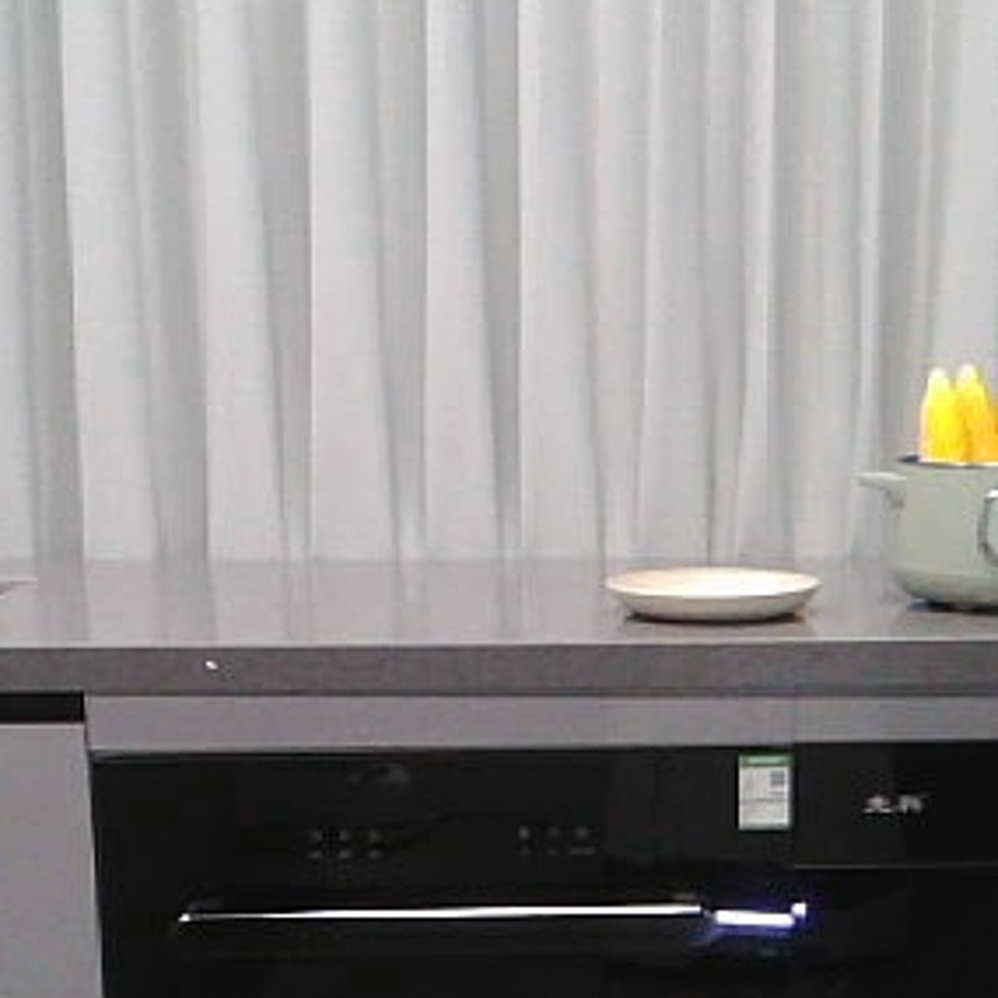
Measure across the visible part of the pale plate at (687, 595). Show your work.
Physical span ≈ 17.0 cm
Edge pixels: (618, 595), (810, 595)
Span in pixels = 810 - 618 = 192 px
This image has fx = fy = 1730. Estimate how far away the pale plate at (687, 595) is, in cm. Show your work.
Distance = focal length * physical span / span in pixels = 1730 * 17.0 / 192 = 153.2 cm
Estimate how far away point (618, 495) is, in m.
2.058
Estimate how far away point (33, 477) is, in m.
2.047
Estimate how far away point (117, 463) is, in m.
2.028
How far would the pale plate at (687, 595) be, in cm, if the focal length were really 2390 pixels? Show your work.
Distance = focal length * physical span / span in pixels = 2390 * 17.0 / 192 = 211.6 cm
